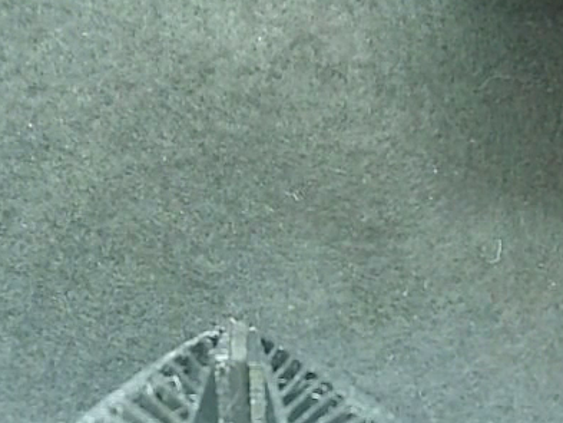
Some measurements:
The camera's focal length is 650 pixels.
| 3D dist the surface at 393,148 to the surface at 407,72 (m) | 0.018 |
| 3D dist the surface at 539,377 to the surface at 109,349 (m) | 0.093 |
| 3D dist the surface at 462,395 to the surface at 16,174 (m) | 0.112 |
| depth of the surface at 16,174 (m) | 0.152 |
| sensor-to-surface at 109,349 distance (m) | 0.144 |
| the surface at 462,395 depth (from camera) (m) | 0.138 |
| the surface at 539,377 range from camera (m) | 0.138 |
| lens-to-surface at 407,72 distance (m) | 0.151 |
